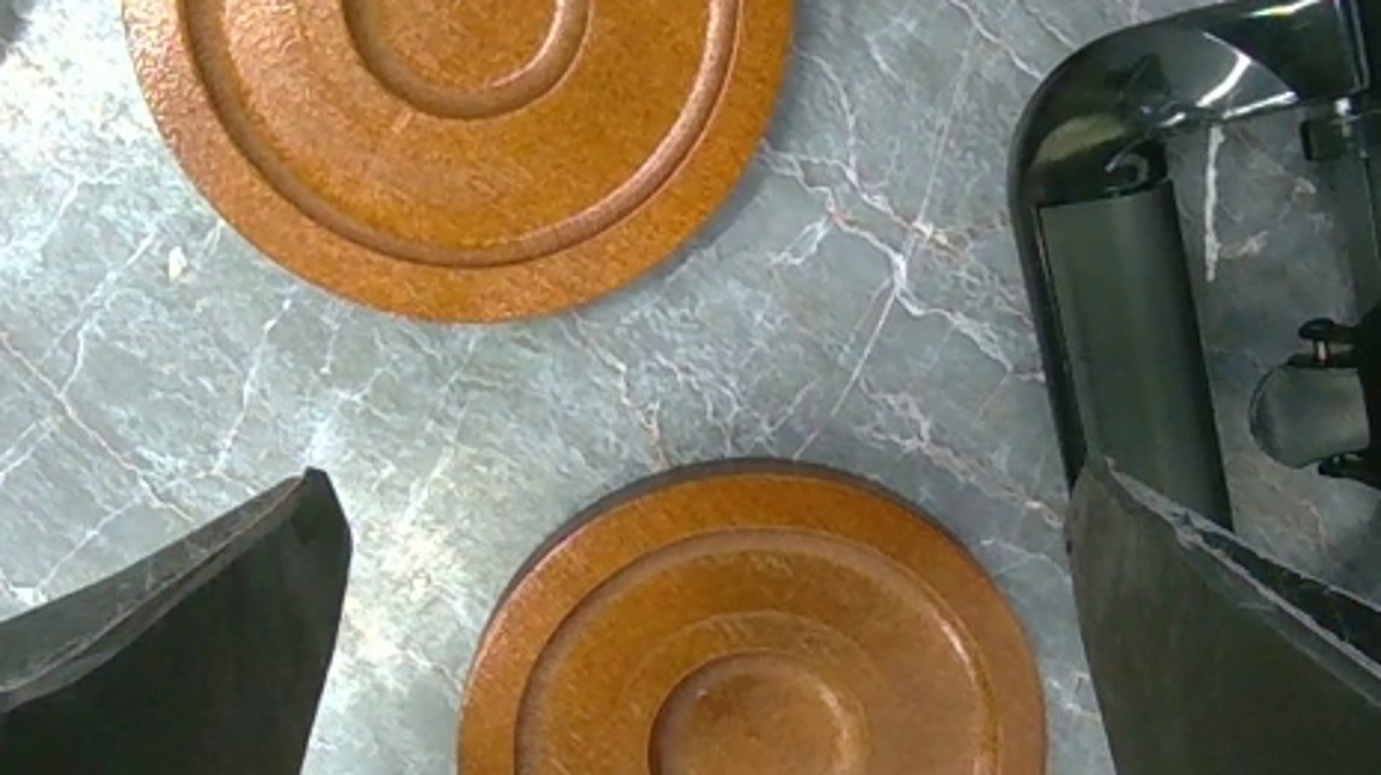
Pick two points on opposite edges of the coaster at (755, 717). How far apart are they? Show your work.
Actual size ≈ 10.8 cm
Edge pixels: (461, 742), (1043, 742)
Apparent size = 1043 - 461 = 582 px
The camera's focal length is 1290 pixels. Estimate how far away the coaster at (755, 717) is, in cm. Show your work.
Depth = focal length * actual size / apparent size = 1290 * 10.8 / 582 = 23.9 cm
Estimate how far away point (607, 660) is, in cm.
23.4
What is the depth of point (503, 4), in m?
0.215
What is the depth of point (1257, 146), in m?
0.233
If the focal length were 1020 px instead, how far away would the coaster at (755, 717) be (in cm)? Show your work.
Depth = focal length * actual size / apparent size = 1020 * 10.8 / 582 = 18.9 cm
